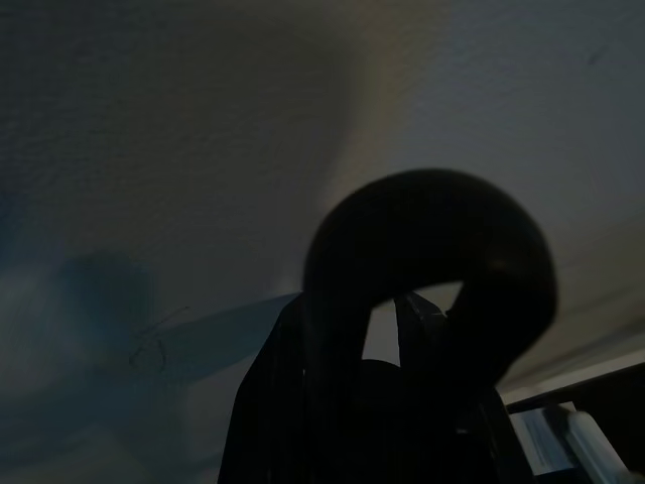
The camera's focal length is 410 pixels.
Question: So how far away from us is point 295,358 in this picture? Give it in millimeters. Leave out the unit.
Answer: 74

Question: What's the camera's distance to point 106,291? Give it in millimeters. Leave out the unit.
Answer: 135

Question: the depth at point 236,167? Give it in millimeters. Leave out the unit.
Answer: 110

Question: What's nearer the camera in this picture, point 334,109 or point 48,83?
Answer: point 48,83

